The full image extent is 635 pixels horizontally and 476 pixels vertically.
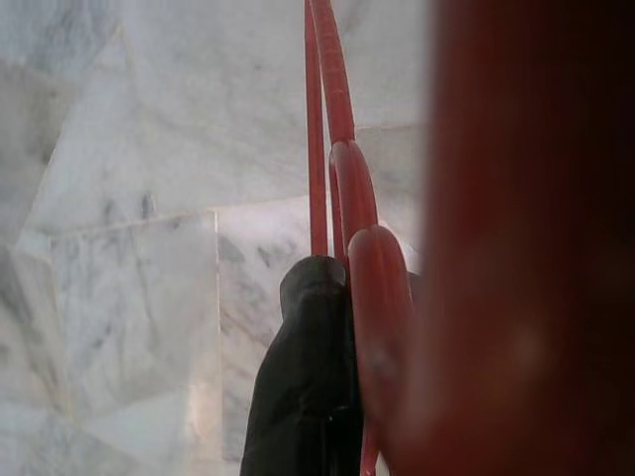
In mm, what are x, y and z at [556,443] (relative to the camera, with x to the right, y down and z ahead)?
(50, 43, 85)

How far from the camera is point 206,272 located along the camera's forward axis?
716 millimetres

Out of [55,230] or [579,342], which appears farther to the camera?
[55,230]

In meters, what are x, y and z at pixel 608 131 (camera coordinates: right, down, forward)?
(0.088, -0.033, 0.123)

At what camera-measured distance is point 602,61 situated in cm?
13.2

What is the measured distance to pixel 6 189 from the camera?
741 millimetres

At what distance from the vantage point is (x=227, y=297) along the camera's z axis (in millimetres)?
722

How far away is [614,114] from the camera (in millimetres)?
125

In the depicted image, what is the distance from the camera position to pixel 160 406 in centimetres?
81.7

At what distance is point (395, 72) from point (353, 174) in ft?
1.75

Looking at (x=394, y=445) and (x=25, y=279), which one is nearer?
(x=394, y=445)

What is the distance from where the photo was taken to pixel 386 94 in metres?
0.59

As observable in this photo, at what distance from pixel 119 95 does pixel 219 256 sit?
31.0 centimetres

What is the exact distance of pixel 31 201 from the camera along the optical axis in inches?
29.09

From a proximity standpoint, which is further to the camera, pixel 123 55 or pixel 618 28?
pixel 123 55

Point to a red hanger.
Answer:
(338, 179)

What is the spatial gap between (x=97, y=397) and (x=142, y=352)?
0.540 ft

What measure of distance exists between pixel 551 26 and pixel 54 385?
102.8 centimetres
